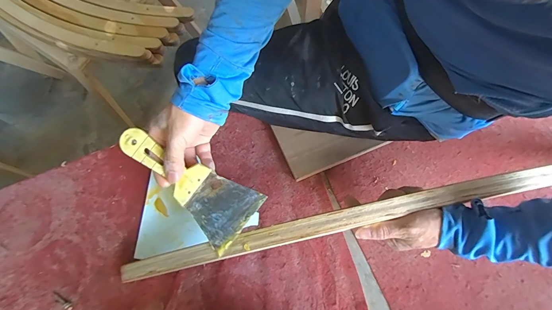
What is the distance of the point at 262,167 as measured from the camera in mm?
517

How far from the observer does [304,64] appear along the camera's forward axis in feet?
1.369

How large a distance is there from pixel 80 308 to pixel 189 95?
40.6 cm

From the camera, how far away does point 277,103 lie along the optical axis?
446 millimetres

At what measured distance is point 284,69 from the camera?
1.398 ft

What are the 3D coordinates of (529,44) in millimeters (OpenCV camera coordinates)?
(161, -70, 181)

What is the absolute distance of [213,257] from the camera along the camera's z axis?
38.9 centimetres

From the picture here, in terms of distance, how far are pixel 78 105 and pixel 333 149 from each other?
135.6 cm

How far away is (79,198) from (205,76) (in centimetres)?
35.5

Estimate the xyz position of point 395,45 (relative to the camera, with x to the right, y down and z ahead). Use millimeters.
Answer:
(145, -133, 346)

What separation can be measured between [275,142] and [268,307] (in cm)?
27.9

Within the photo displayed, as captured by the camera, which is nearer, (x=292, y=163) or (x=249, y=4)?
(x=249, y=4)

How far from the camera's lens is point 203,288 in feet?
1.542

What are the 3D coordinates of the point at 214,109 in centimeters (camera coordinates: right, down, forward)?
(-7.8, -5.9, 36.6)

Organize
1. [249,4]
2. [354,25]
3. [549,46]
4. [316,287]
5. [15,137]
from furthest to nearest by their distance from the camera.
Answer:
[15,137], [316,287], [354,25], [249,4], [549,46]

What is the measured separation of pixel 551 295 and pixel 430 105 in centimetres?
39.0

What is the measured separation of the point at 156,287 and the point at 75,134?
1.172 meters

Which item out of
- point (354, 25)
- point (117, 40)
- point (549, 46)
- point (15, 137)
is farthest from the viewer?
point (15, 137)

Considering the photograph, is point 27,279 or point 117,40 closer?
point 27,279

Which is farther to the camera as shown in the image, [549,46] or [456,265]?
[456,265]

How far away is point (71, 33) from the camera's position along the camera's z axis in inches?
35.14

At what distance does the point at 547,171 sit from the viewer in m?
0.384

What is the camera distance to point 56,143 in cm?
130.6
